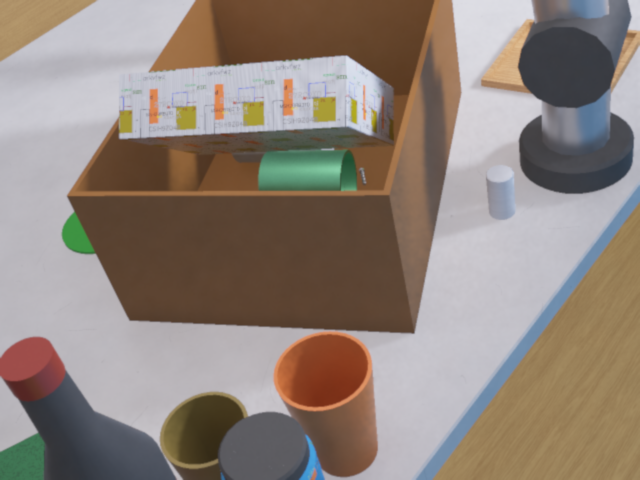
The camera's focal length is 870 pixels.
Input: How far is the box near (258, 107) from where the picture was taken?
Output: 75.6 centimetres.
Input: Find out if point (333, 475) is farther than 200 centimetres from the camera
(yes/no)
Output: No.
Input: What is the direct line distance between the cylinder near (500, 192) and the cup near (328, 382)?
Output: 28.9 centimetres.
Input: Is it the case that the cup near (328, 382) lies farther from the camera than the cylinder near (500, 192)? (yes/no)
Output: No.
